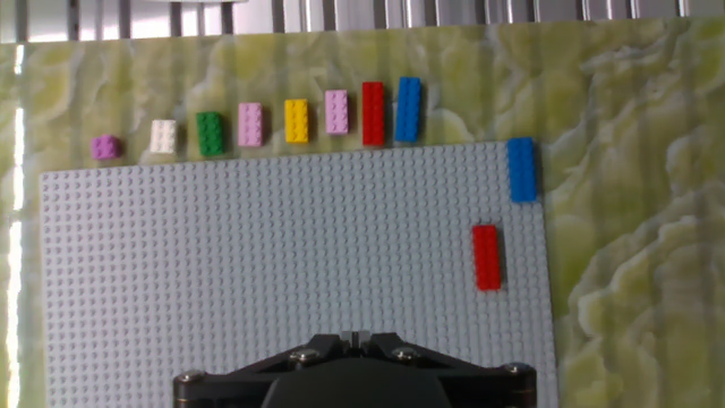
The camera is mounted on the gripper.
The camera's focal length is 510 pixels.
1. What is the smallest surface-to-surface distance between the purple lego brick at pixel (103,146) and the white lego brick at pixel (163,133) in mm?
26
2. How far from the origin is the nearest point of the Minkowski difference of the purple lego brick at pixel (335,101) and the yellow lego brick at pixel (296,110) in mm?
14
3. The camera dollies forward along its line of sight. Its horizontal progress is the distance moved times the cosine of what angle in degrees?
87
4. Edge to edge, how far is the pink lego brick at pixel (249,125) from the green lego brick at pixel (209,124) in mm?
12
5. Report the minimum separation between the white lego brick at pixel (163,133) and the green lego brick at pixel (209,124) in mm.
17
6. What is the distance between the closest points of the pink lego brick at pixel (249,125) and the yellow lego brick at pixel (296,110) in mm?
19
